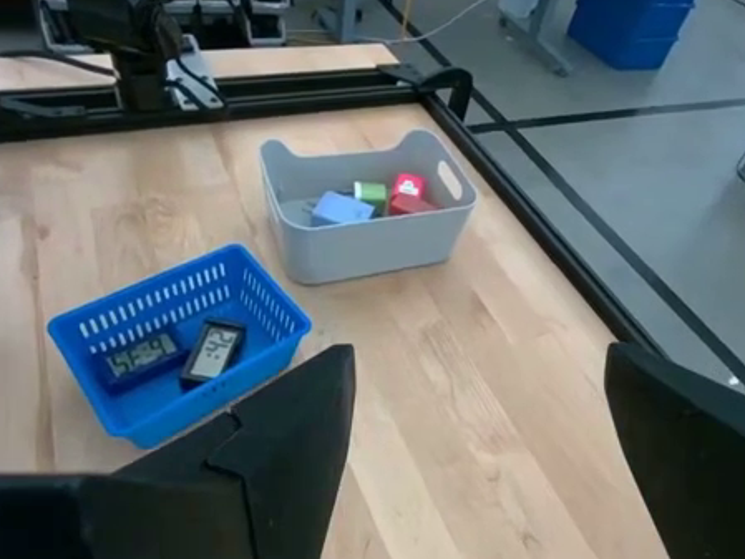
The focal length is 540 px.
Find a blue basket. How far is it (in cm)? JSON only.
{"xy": [219, 286], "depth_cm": 46.8}
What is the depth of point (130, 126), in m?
0.626
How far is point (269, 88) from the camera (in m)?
0.725
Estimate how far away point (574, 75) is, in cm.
304.7
